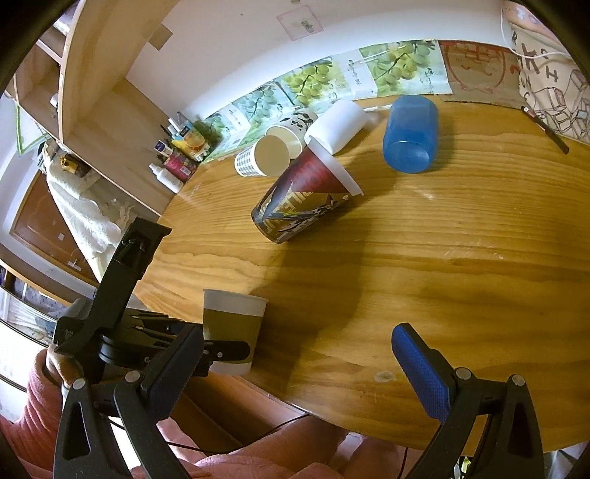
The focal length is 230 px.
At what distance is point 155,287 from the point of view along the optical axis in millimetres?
441

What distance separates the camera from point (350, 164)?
0.958ft

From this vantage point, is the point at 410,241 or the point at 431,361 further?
the point at 410,241

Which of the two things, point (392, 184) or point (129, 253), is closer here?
point (129, 253)

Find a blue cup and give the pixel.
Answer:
[411,135]

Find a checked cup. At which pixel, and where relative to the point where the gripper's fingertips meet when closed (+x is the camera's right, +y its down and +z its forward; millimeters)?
(262, 157), offset (-58, -197, 195)

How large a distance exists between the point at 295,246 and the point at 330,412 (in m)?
0.19

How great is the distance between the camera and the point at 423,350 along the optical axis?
0.270 feet

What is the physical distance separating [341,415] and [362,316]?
95 mm

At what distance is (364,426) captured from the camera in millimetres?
152

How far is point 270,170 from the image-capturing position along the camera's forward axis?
34.1 centimetres

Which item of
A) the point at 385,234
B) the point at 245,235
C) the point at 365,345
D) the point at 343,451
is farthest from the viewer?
the point at 343,451

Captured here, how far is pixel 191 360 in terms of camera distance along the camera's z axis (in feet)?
0.30

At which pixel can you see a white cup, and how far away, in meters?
(337, 125), 0.278 meters

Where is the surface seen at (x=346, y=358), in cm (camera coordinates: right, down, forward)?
(4.3, 8.9, 19.0)

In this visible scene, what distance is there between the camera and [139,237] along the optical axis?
12.8cm

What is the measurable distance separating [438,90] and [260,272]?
1.477 ft

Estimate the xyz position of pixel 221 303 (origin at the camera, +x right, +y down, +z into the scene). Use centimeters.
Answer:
(-7.0, 3.8, 19.5)

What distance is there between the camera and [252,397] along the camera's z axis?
96.2 cm

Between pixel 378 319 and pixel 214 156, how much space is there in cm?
63.8
